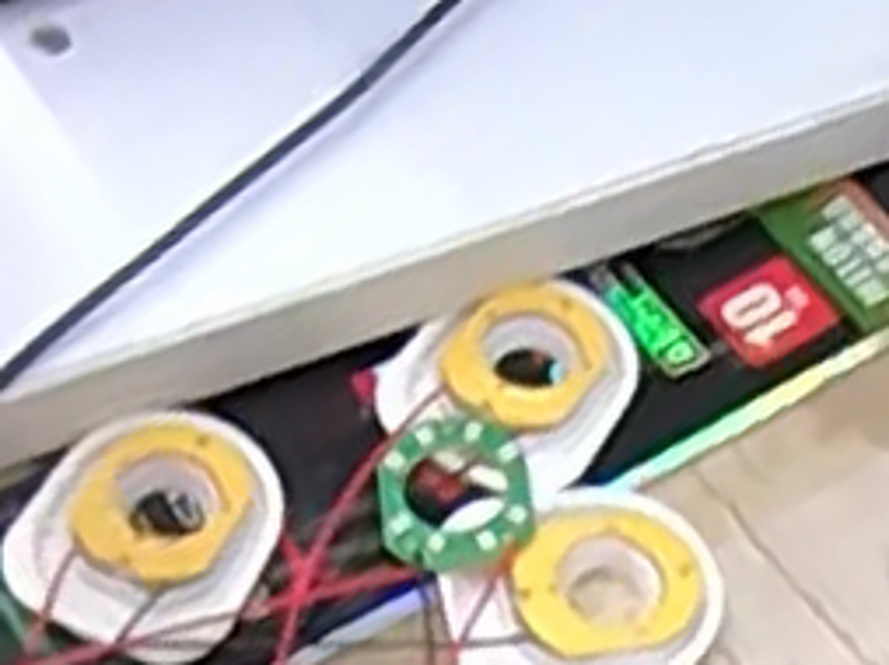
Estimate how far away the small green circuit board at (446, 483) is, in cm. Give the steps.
Opposite edges: (440, 408), (440, 578)
Actual span: about 3.6 cm
Span in the image = 578 - 408 = 170 px
Focal length: about 2170 px
Depth = focal length * actual span / span in the image = 2170 * 3.6 / 170 = 46.0 cm
